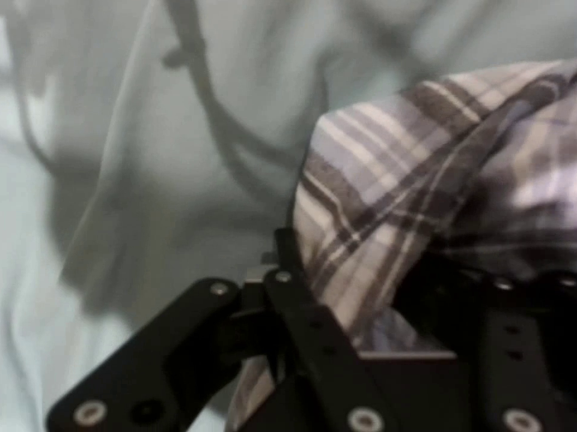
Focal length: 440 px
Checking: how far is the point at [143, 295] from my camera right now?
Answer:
20 centimeters.
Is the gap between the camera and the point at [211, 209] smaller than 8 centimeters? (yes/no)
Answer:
No.
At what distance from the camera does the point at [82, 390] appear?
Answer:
8 centimeters.
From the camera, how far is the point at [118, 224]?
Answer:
19 centimeters.
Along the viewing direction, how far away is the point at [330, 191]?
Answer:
15 centimeters.
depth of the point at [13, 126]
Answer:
19 centimeters.
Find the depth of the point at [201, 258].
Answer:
19 centimeters.
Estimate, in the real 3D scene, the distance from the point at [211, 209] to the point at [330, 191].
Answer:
5 centimeters.
